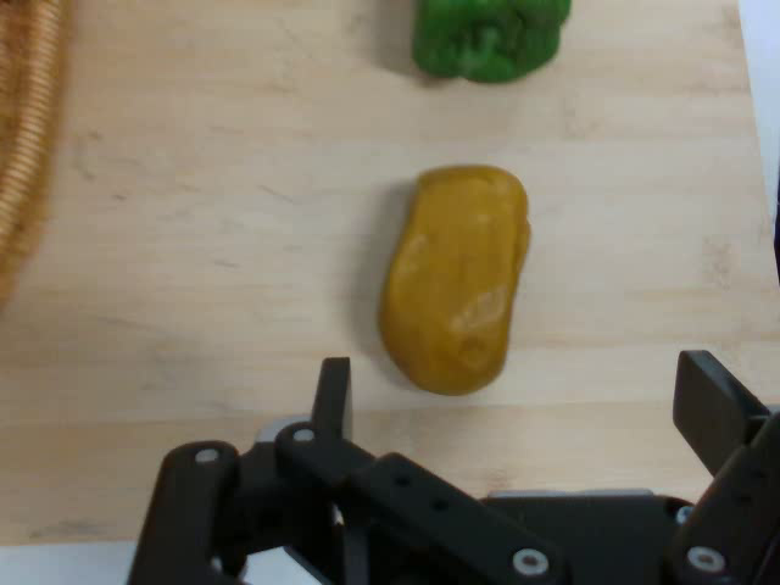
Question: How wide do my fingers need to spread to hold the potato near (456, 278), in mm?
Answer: 50 mm

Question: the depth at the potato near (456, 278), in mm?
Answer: 281 mm

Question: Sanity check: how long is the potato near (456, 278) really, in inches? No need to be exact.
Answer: 4 in

